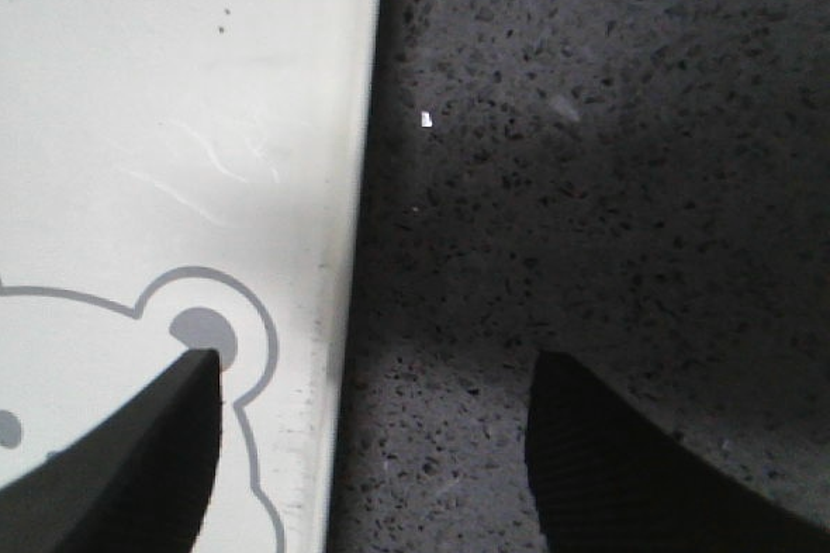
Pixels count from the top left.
Prompt: If the wrist turned the camera toward the tray at x=141, y=82, would it be turning right or left?
Response: left

Prompt: Would a rule saying the gripper must be to the right of the bear drawing at x=99, y=376, in the camera's view, be satisfied?
Response: yes

Prompt: Within the frame, could more equal-width items be lined up side by side to the left of the bear drawing at x=99, y=376 than to its right?
Response: no

